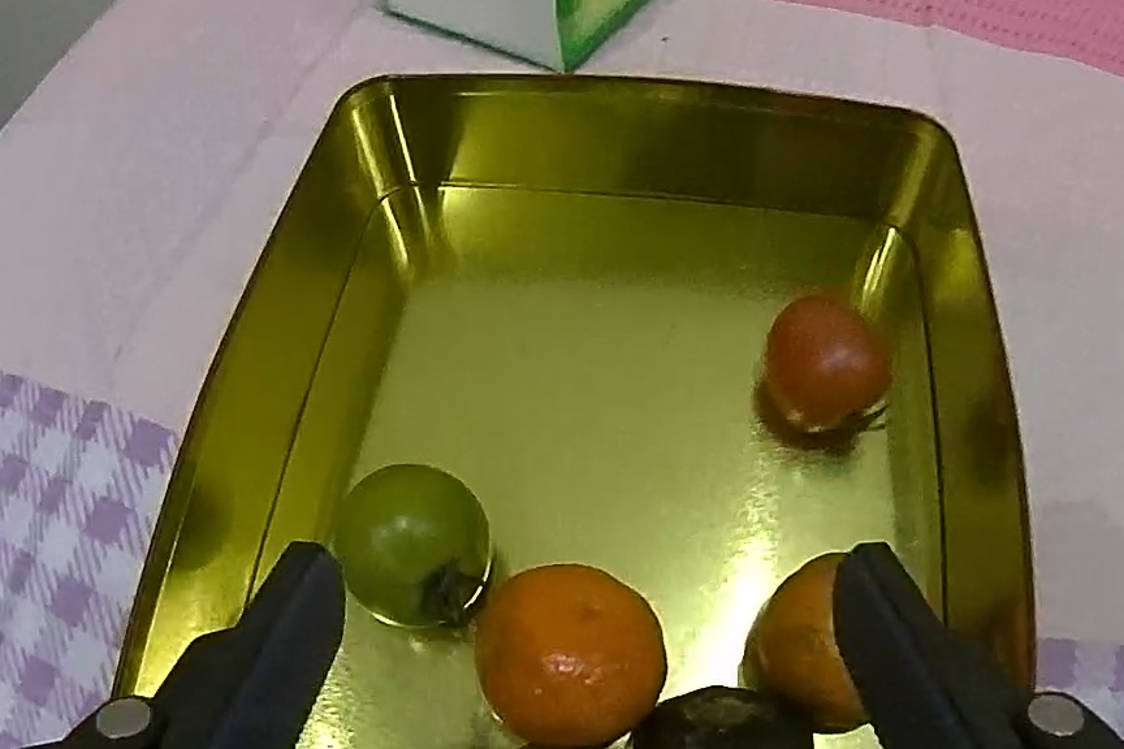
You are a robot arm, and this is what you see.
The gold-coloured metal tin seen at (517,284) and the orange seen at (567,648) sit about 11.8 cm from each other.
